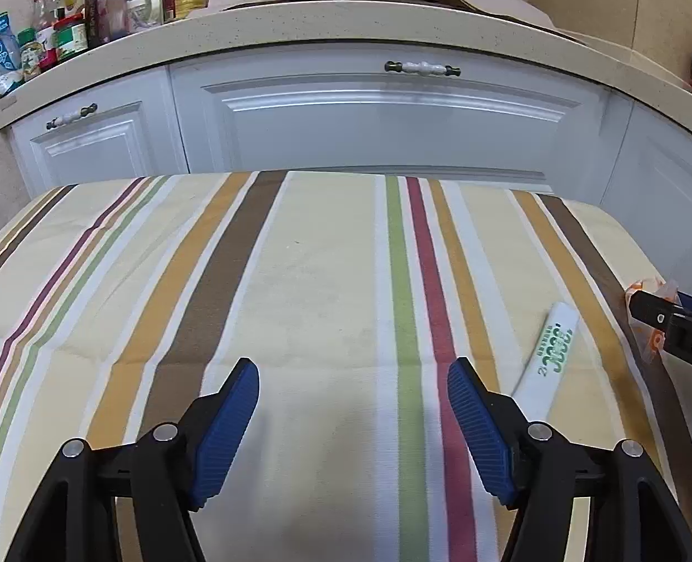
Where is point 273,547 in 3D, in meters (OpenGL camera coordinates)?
(-0.029, -0.106, -0.103)

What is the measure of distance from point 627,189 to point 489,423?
67.5 centimetres

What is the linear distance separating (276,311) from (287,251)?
5.4 centimetres

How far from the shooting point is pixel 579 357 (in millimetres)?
165

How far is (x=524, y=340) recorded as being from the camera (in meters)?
0.178

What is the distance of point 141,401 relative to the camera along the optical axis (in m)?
0.147

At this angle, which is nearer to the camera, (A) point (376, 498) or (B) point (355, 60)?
(A) point (376, 498)

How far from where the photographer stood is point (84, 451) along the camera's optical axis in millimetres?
63

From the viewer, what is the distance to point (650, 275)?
21.9 cm

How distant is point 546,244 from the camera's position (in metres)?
0.246

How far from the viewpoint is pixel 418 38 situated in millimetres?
397

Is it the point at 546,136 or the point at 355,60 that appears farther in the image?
the point at 546,136

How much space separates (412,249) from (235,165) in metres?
0.419

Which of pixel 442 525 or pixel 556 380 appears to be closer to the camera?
pixel 442 525

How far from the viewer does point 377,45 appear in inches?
16.27

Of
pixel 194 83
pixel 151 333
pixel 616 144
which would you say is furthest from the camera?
pixel 616 144

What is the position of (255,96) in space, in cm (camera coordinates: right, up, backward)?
(-14.1, 28.3, -46.1)

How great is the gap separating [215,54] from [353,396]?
49.8 cm

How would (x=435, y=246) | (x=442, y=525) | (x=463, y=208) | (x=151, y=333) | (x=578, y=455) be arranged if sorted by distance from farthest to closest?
(x=463, y=208) > (x=435, y=246) > (x=151, y=333) > (x=442, y=525) > (x=578, y=455)

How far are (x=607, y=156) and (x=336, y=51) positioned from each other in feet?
1.837

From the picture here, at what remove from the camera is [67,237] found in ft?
0.851

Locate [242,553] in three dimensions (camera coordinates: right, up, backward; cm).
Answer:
(-4.2, -10.9, -10.0)

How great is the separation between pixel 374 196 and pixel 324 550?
25.9 cm
